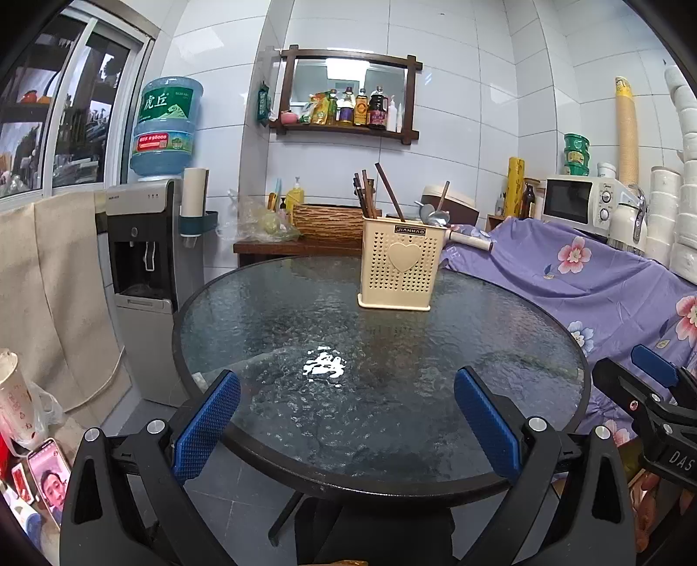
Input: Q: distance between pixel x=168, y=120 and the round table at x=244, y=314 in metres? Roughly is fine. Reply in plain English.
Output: Between pixel x=168, y=120 and the round table at x=244, y=314, the distance is 0.80 m.
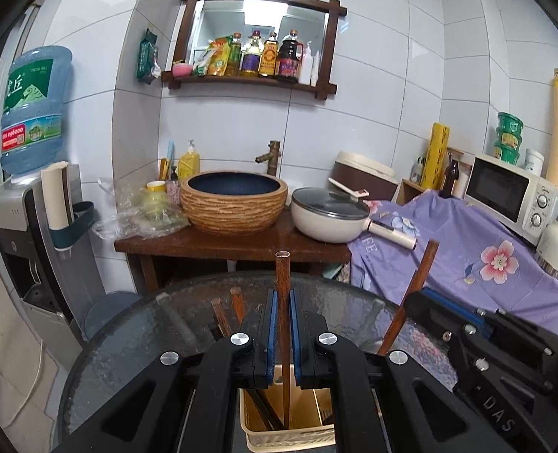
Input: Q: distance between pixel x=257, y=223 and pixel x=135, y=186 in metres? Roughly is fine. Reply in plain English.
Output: Between pixel x=257, y=223 and pixel x=135, y=186, the distance is 0.44 m.
